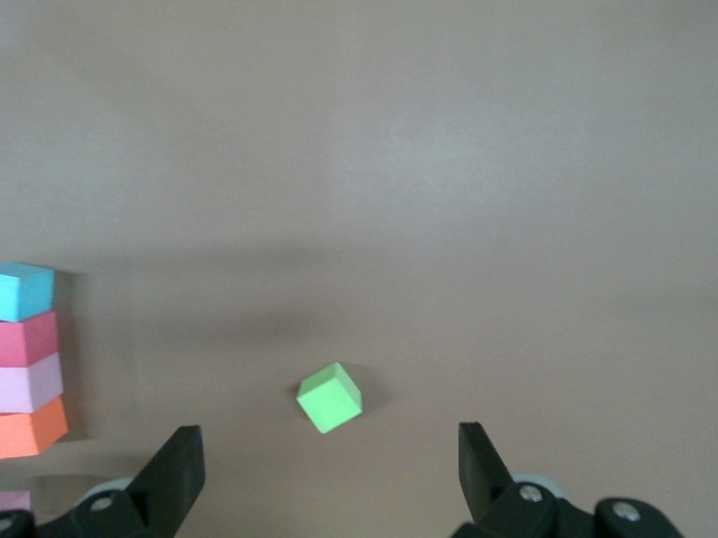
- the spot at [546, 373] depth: 24.2 inches
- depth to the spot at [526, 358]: 24.0 inches
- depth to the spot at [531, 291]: 23.4 inches
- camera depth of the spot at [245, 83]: 21.7 inches
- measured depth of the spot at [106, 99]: 21.8 inches
